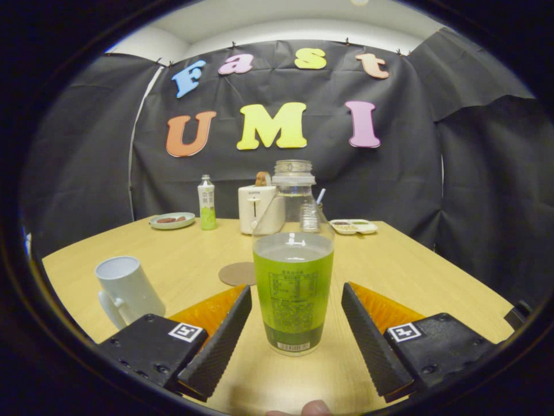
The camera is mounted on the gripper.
Operator: Estimate, in the real 3D scene, the distance from the white divided dish located at (354, 226) to the small green-and-white bottle located at (206, 203).
Robot: 19.5 inches
Operator: Range to the round brown coaster located at (238, 274)?
Robot: 12.6 inches
Operator: When you look at this picture and think about how far things are from the camera, which would you say is nearer, the spot at pixel (428, 309) or the small green-and-white bottle located at (206, 203)?
Robot: the spot at pixel (428, 309)
Operator: Which is farther out, the wooden table located at (415, 271) or the spot at pixel (408, 134)?
Robot: the spot at pixel (408, 134)
Operator: How do the spot at pixel (287, 299) and the white divided dish located at (354, 226) compare, which is closer to the camera?
Robot: the spot at pixel (287, 299)
Operator: From the viewpoint of this shot, is the spot at pixel (225, 163) under 10 inches away? Write 1 for yes and 0 for no.
Robot: 0
